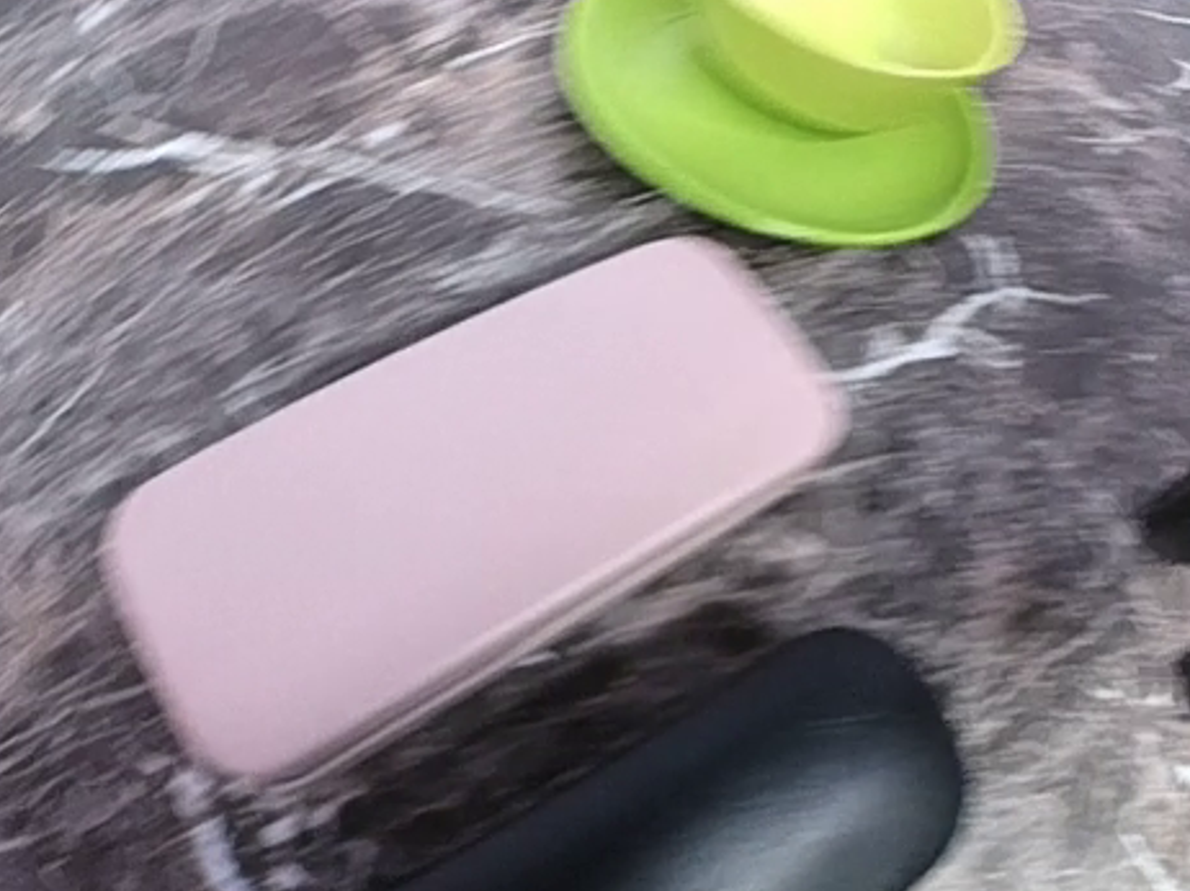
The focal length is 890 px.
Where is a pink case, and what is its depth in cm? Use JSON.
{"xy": [369, 549], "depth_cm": 17.0}
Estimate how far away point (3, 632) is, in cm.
17.2
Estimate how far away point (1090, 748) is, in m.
0.221
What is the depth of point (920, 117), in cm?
26.9
